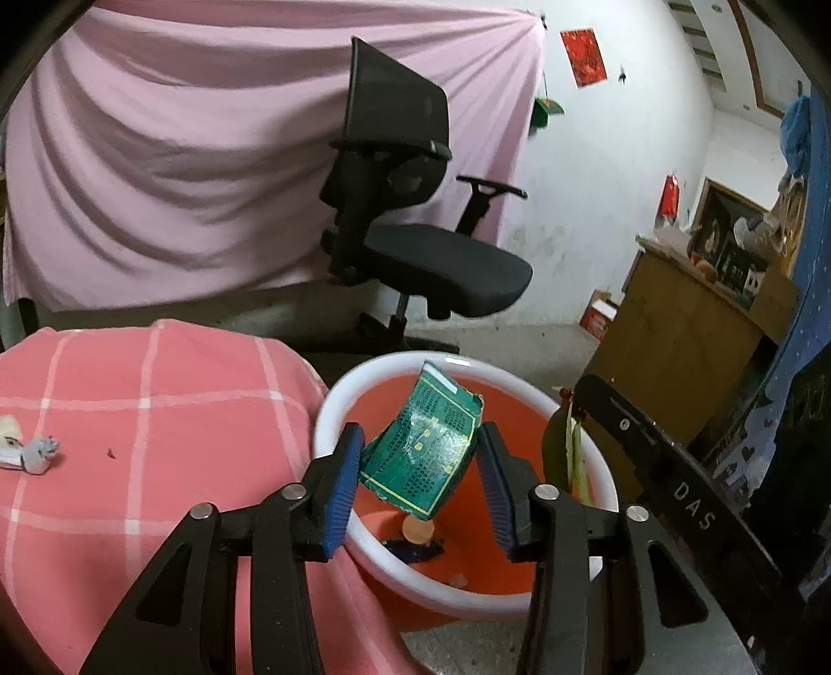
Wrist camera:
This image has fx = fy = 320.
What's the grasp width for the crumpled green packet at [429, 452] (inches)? Probably around 1.2in.
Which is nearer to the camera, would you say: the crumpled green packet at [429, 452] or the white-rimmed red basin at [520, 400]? Should be the crumpled green packet.
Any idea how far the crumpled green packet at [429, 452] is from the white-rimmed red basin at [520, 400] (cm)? It comes to 27.8cm.
